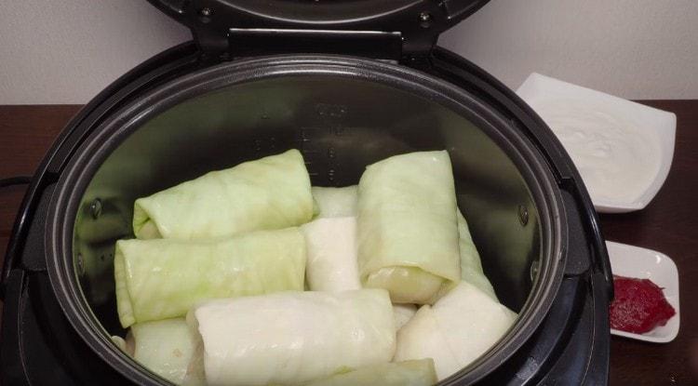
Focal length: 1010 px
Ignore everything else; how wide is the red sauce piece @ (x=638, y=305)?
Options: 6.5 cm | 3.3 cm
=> 3.3 cm
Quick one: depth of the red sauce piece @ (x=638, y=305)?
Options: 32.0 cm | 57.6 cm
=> 57.6 cm
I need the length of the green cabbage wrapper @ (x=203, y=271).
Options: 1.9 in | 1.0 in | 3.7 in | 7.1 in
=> 3.7 in
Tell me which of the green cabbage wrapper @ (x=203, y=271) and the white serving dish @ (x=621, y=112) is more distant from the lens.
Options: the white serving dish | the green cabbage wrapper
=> the white serving dish
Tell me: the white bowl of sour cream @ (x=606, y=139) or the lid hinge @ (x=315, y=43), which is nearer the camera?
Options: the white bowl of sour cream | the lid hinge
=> the lid hinge
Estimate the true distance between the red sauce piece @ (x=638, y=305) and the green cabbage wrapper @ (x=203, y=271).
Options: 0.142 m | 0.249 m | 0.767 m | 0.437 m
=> 0.249 m
